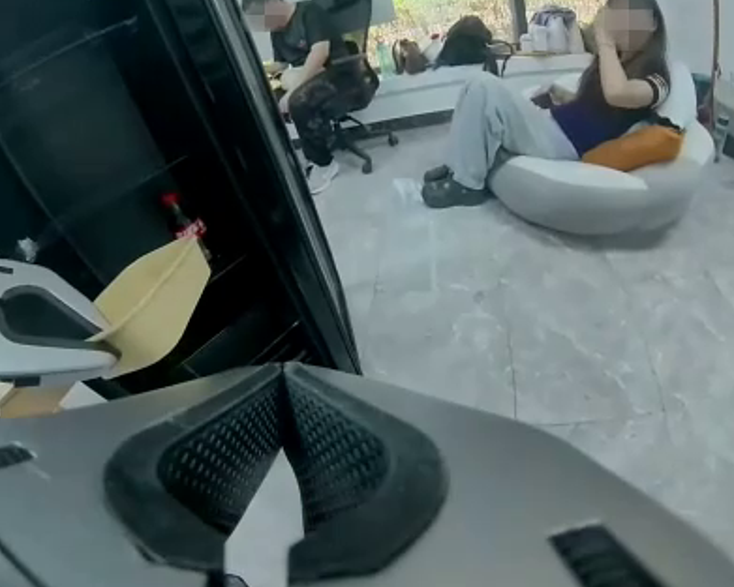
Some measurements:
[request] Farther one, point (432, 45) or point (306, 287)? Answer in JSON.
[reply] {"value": "point (432, 45)"}
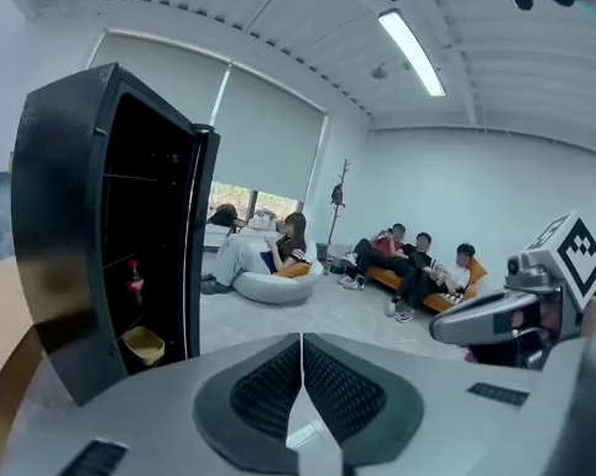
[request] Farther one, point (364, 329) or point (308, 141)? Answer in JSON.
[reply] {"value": "point (308, 141)"}
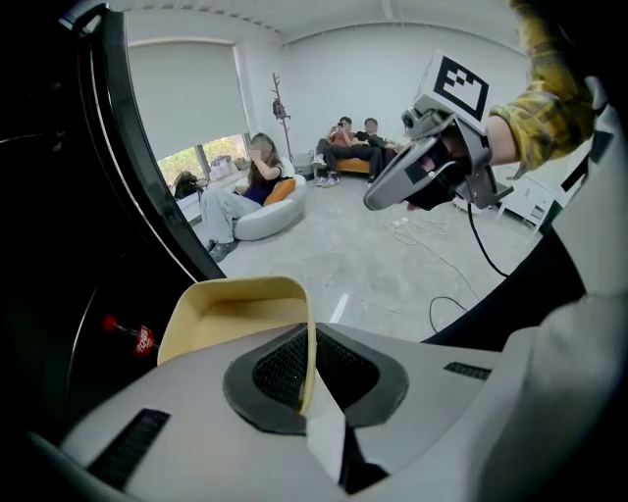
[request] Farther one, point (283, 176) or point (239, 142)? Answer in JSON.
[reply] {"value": "point (239, 142)"}
